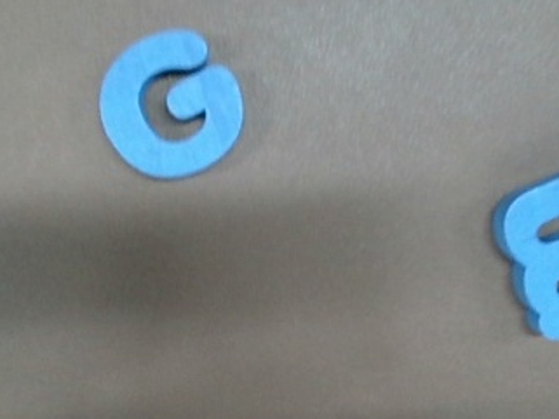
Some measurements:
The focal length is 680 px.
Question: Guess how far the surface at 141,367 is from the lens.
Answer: 16.4 centimeters.

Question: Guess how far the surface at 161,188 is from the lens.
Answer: 16.1 centimeters.

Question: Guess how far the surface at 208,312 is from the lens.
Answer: 16.3 centimeters.

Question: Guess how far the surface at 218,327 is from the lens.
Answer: 16.3 centimeters.

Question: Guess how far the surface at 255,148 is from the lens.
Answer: 16.0 centimeters.

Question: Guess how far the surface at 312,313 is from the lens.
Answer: 16.4 centimeters.

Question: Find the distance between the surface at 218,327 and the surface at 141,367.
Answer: 2.2 centimeters.

